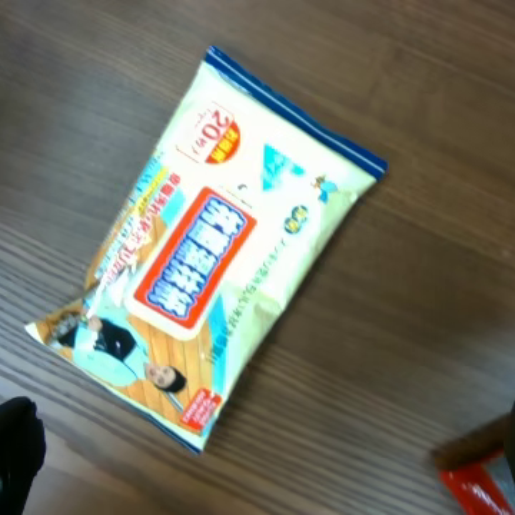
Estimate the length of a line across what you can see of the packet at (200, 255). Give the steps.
True size ≈ 21.4 cm
Endpoints: (111, 391), (297, 109)
Size in the image = sqrt((297 - 111)^2 + (391 - 109)^2) = 338 px
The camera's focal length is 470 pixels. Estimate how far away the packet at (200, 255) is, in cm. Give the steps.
Depth = focal length * true size / size in the image = 470 * 21.4 / 338 = 29.8 cm
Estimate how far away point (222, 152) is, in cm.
29.3
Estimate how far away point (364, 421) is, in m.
0.34
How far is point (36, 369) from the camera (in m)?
0.33
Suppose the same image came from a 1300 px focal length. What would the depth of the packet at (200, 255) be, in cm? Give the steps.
Depth = focal length * true size / size in the image = 1300 * 21.4 / 338 = 82.3 cm
